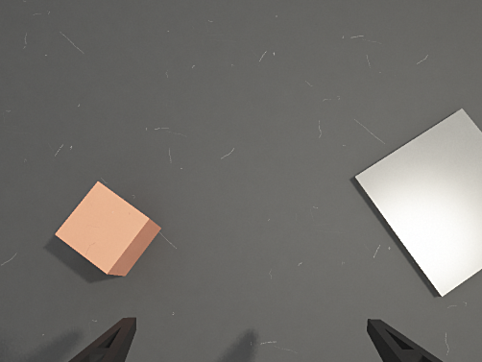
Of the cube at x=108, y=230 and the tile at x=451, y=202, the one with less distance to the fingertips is the cube.
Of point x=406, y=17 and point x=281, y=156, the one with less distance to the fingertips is point x=281, y=156.
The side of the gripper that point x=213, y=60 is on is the left.
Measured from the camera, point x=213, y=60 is 28 cm away.
